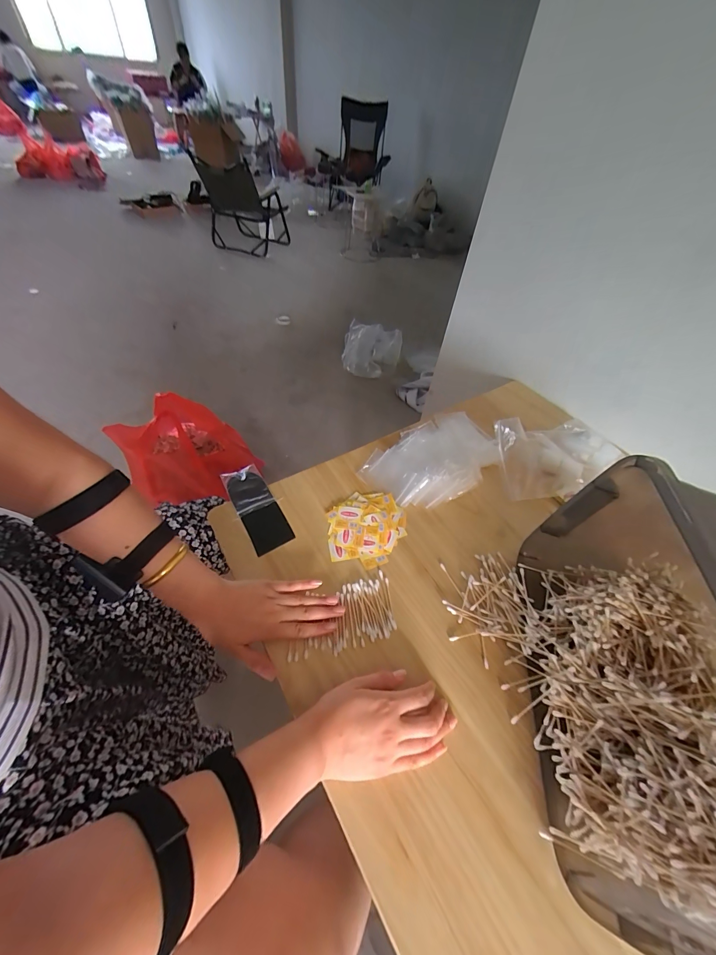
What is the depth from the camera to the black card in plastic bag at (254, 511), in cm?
56.0
